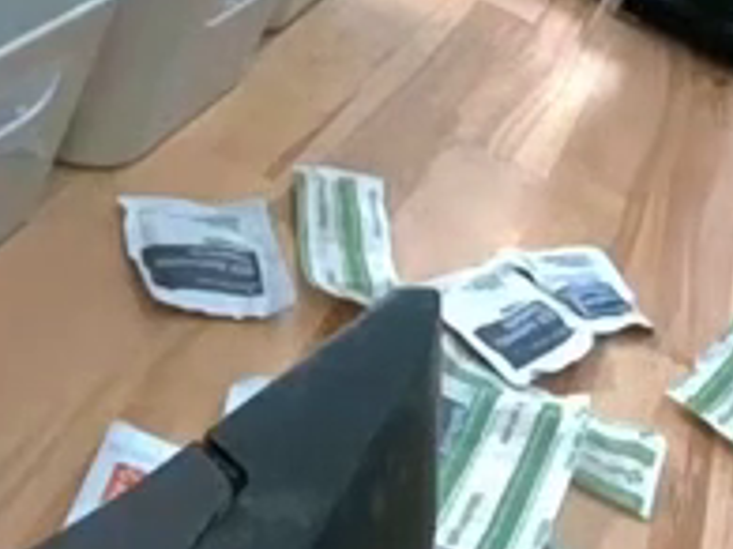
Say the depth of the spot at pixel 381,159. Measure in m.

0.480 m

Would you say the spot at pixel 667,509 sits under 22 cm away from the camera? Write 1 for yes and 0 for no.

0

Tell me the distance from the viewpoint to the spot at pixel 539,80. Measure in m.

0.597 m

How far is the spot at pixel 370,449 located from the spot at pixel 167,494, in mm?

13 mm

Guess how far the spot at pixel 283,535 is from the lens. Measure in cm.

6.7 cm

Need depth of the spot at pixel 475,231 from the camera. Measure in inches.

18.1 in

